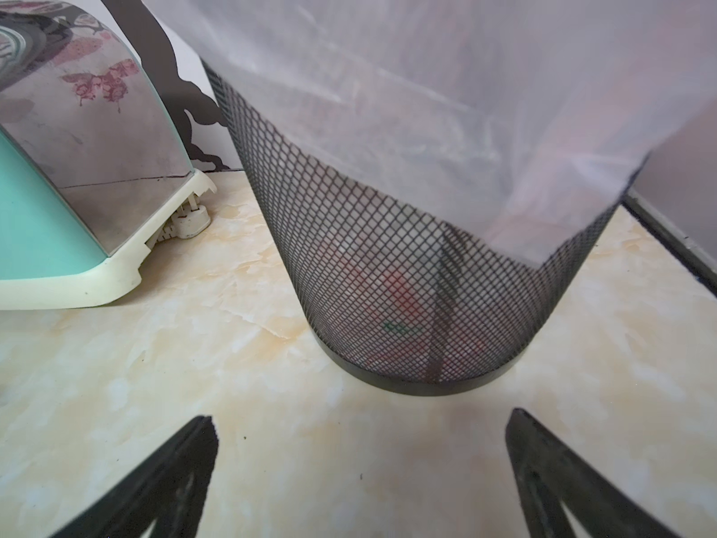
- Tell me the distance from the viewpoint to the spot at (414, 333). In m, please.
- 0.153 meters.
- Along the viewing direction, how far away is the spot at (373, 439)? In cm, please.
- 17.6 centimeters.
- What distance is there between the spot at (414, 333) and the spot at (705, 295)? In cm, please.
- 23.4 centimeters.
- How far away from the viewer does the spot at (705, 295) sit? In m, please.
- 0.218 meters.
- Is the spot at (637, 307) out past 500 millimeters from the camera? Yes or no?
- No.
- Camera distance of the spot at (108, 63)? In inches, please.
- 9.5 inches.
